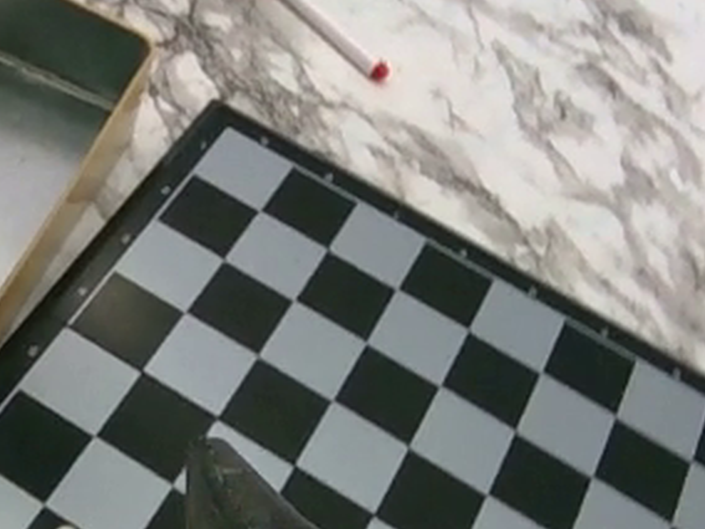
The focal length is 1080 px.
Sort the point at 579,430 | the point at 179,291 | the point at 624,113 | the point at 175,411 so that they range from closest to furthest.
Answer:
the point at 175,411 → the point at 179,291 → the point at 579,430 → the point at 624,113

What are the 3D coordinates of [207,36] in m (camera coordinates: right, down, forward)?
(-0.071, -0.110, 0.523)

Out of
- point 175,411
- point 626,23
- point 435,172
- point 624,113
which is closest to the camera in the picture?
point 175,411

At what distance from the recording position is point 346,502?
37.8cm

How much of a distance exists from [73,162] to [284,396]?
13.7cm

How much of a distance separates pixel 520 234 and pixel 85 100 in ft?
0.66

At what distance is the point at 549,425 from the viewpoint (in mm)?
430

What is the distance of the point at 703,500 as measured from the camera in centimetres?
43.5

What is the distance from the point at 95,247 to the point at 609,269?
23.4cm

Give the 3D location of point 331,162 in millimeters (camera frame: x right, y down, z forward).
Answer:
(-11, -44, 480)

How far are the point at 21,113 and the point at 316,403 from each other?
180 mm

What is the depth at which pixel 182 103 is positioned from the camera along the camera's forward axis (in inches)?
19.35

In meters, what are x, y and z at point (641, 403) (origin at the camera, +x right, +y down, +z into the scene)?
(0.108, 0.055, 0.452)

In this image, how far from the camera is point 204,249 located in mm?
423

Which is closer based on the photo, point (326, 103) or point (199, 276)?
point (199, 276)

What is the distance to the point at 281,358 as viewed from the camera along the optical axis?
1.330 feet

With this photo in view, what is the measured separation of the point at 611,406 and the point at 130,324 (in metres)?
0.19

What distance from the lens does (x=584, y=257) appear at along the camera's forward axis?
51.7 centimetres

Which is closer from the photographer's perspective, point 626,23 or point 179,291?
point 179,291

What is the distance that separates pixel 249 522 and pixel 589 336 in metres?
0.37

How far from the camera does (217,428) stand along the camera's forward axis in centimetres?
37.8

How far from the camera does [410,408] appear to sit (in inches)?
16.23

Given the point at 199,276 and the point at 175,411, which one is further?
the point at 199,276
